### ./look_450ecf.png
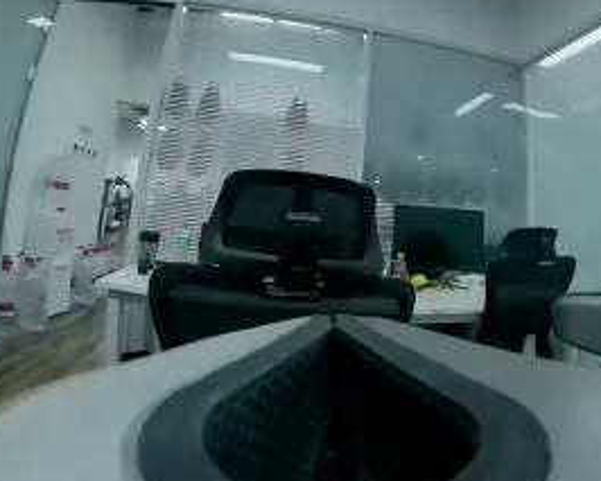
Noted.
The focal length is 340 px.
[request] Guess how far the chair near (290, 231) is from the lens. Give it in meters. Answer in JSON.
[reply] {"result_m": 0.56}
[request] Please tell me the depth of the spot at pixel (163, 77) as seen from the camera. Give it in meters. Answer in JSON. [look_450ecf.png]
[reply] {"result_m": 1.87}
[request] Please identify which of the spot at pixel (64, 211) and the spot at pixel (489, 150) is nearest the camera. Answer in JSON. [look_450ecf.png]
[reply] {"result": "spot at pixel (489, 150)"}
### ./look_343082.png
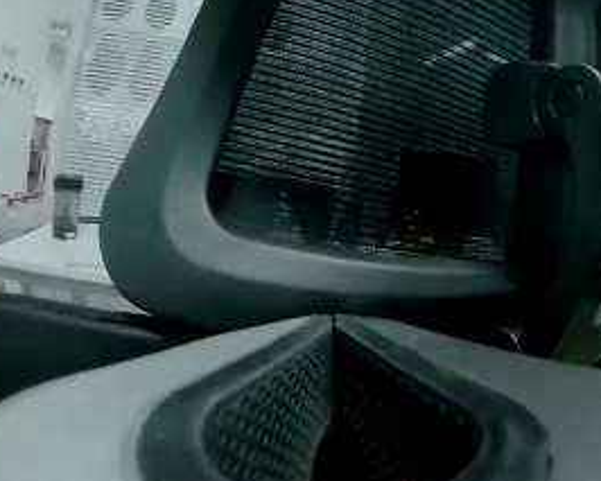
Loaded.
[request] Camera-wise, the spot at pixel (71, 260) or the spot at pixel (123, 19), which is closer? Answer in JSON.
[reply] {"result": "spot at pixel (71, 260)"}
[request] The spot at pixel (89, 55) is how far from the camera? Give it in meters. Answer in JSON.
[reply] {"result_m": 1.21}
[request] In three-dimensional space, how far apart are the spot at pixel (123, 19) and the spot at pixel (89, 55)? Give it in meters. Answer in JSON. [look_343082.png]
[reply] {"result_m": 0.22}
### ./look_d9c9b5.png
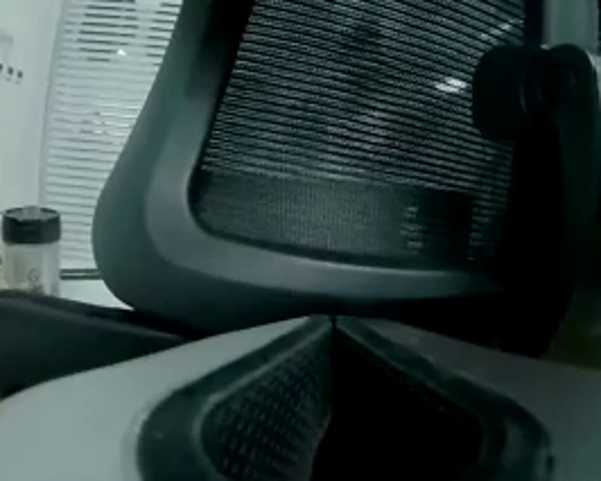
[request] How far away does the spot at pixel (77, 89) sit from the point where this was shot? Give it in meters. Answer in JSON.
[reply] {"result_m": 0.75}
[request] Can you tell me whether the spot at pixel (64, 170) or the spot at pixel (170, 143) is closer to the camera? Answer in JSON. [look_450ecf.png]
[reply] {"result": "spot at pixel (170, 143)"}
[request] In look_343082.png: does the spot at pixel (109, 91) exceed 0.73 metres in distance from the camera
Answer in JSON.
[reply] {"result": true}
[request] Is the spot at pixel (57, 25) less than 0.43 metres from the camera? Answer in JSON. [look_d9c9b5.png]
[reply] {"result": false}
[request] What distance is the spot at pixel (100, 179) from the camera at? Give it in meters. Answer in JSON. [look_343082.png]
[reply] {"result_m": 1.36}
